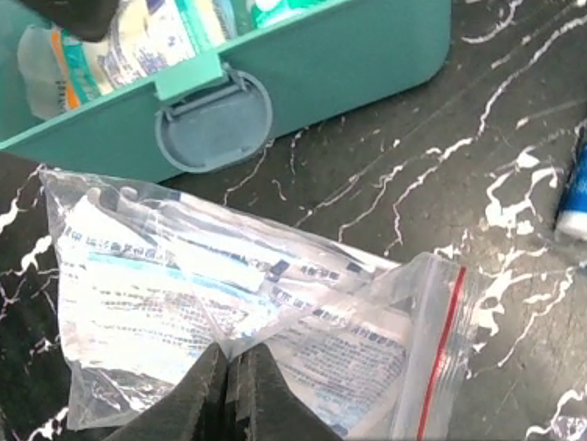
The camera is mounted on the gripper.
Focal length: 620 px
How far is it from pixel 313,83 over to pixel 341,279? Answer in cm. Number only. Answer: 16.2
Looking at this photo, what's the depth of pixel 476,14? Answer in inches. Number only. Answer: 13.2
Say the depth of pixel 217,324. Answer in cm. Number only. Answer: 13.4
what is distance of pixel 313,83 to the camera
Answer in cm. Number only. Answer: 27.9
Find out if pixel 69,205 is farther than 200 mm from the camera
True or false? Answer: False.
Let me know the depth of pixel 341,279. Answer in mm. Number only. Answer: 135
